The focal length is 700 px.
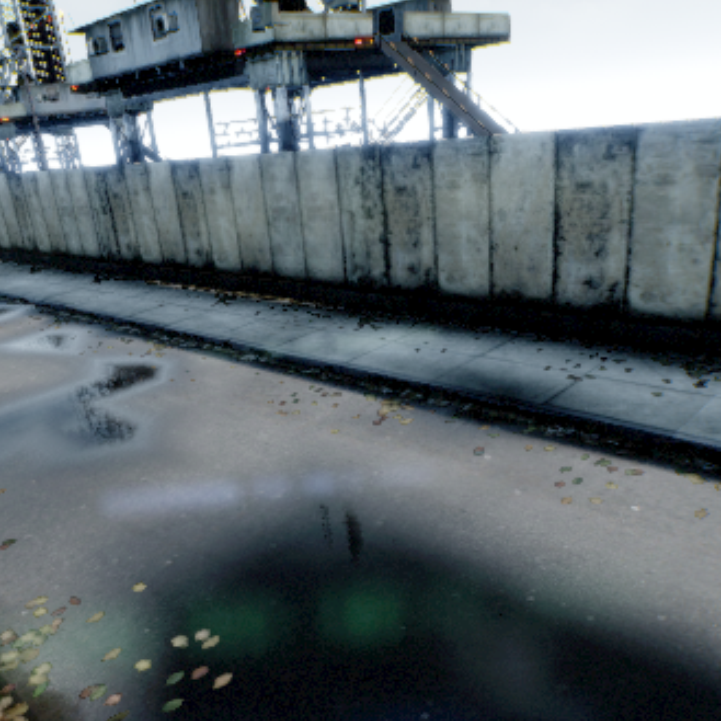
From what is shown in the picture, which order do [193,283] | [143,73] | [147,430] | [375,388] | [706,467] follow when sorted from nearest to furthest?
[706,467] → [147,430] → [375,388] → [193,283] → [143,73]

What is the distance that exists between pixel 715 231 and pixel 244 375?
7846 millimetres

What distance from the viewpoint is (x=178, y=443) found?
33.6 feet

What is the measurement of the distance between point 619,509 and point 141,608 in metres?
5.15

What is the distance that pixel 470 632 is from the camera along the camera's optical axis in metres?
6.08

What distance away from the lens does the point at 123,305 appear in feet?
60.6

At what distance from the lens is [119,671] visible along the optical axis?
19.0 ft

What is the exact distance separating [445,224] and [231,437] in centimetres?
617

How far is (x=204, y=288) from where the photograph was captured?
1934 cm

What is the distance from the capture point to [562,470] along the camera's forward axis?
8715 mm

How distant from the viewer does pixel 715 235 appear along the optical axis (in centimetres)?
1085

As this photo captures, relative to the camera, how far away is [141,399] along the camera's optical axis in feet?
39.8

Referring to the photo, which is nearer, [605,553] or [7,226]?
[605,553]

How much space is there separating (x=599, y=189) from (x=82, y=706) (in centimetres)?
1033

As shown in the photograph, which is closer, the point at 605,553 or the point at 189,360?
the point at 605,553

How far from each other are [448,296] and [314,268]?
369cm

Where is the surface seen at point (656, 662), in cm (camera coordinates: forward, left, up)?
(565, -231, -241)

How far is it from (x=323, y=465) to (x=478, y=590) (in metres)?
3.19

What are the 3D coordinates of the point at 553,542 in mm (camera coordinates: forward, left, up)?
(7290, -1940, -1882)

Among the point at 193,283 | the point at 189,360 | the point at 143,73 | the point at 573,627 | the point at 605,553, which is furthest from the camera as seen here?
the point at 143,73

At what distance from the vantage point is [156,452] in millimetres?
10007

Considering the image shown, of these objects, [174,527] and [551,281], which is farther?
[551,281]

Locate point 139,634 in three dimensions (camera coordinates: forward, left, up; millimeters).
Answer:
(6243, 2086, -2575)
